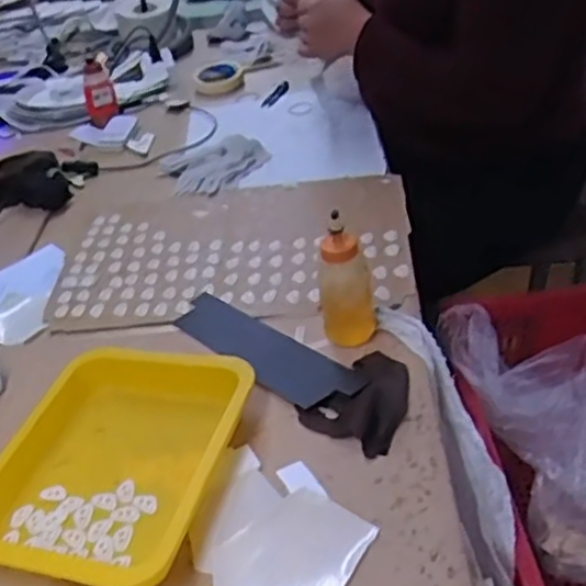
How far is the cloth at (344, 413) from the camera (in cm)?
68.3
